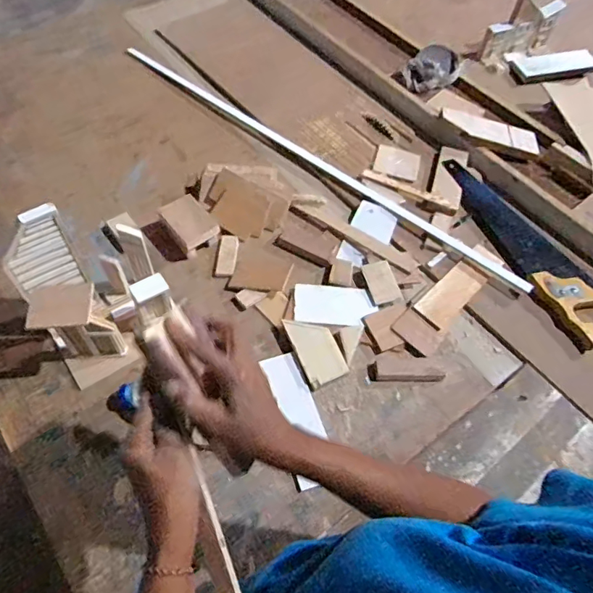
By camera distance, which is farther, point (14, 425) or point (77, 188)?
point (77, 188)

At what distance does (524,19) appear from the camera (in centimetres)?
105.6

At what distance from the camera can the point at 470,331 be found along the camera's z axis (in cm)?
72.2

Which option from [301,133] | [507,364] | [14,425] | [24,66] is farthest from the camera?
[24,66]

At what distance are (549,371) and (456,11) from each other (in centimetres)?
109.6

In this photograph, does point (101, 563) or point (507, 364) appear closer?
point (101, 563)

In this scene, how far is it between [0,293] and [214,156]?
1.383ft

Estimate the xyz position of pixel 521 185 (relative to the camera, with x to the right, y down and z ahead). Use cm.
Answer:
(39.3, -19.4, 85.3)

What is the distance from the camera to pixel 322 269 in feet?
2.509

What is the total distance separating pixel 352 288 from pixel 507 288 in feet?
0.781

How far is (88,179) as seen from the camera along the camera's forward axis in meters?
0.873

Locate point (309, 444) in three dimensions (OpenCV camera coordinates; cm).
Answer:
(1.1, 12.8, 42.2)

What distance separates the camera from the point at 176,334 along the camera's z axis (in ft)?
1.353

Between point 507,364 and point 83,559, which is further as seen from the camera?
point 507,364

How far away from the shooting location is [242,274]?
2.486ft

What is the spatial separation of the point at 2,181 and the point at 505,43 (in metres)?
1.072

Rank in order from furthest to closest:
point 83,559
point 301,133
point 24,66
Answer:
point 24,66, point 301,133, point 83,559

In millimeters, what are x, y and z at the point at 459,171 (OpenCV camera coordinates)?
(287, -221, 863)

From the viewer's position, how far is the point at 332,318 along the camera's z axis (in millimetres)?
716

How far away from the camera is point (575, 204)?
2.807 feet

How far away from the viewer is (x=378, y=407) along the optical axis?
65.7cm

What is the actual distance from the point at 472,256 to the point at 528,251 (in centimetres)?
12.2

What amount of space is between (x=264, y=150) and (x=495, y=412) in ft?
3.426
